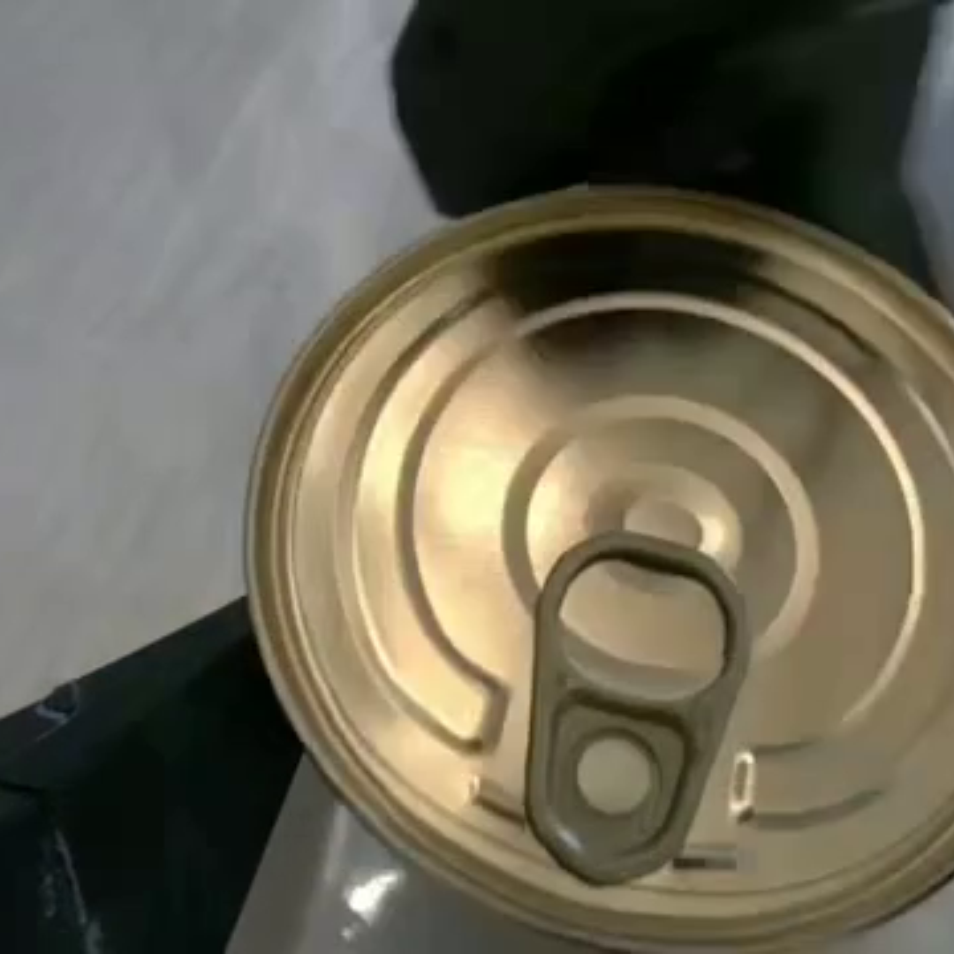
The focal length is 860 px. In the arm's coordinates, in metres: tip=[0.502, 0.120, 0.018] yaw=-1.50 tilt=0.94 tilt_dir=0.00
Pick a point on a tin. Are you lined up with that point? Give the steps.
Tin: pixel (653, 555)
Spot straight below the gripper: (670, 625)
Gap right in the picture ≈ -0.007 m
Gap up in the picture ≈ -0.005 m (measured parallel to the ground, though from here the point appears above the landing spot)
Picture right, in the arm's axes = (cos(yaw), sin(yaw)) = (cos(-1.50), sin(-1.50)) = (0.071, -0.997)
Picture up, in the arm's axes = (-sin(yaw), cos(yaw)) = (0.997, 0.071)
Move = gap right · picture right + gap up · picture up = -0.007 · (0.071, -0.997) + (-0.005) · (0.997, 0.071) = (-0.005, 0.007) m
New position = tip + move = (0.502, 0.120) + (-0.005, 0.007) = (0.497, 0.127) m
Distance to move = √((-0.005)² + 0.007²) = 0.009 m
Lined up (within 0.02 m)? 0.009 < 0.02, so yes
